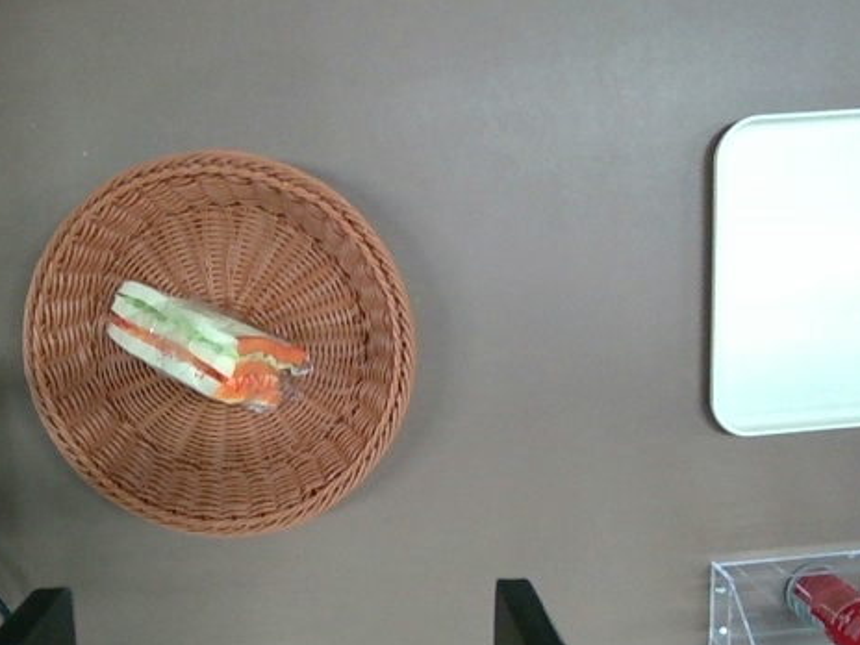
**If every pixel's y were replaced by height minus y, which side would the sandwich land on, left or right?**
Left

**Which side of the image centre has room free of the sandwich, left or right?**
Right

